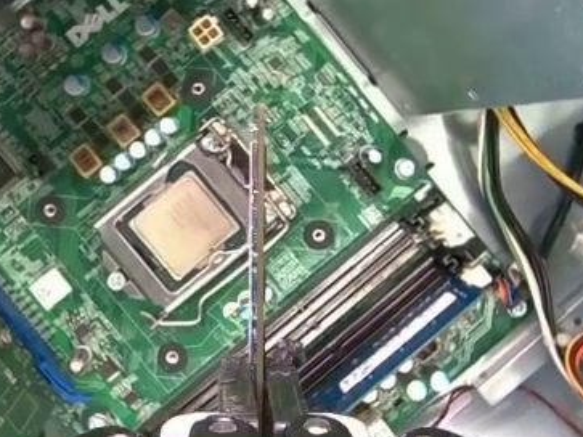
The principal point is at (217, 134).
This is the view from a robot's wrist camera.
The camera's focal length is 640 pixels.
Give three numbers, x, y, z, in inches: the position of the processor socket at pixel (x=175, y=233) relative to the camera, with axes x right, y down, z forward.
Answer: [-0.6, 1.5, 9.7]
